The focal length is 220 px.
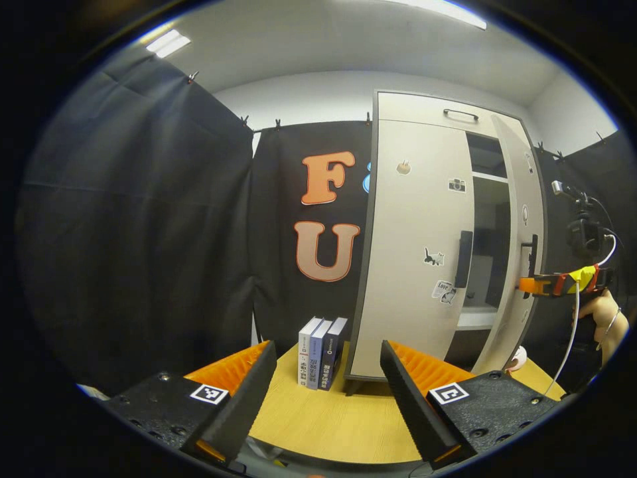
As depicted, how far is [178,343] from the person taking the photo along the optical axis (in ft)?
1.98

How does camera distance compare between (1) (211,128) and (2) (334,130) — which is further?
(2) (334,130)

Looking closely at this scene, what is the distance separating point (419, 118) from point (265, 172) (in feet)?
2.89

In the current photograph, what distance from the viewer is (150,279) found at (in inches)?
20.96

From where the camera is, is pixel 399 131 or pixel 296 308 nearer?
pixel 399 131

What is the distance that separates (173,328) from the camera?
600mm

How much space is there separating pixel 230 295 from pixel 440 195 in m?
1.03

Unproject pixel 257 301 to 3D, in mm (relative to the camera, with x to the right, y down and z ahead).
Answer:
(-348, 394, 1112)

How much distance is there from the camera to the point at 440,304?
1.406 feet

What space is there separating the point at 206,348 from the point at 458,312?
1.01m

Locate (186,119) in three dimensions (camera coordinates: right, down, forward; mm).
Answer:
(-529, -538, 589)

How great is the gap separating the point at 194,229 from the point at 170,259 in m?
0.17

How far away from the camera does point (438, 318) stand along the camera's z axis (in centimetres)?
42.8

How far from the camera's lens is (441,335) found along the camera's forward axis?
42.3cm

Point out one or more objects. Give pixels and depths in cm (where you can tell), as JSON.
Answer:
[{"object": "shelf", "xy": [476, 320], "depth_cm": 44.2}, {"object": "shoe cabinet", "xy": [421, 106], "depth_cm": 45.6}, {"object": "wooden tabletop", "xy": [318, 431]}]

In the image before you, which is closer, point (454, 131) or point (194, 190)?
point (454, 131)

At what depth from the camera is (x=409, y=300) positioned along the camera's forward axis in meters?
0.45

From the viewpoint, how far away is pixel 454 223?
42.9 cm
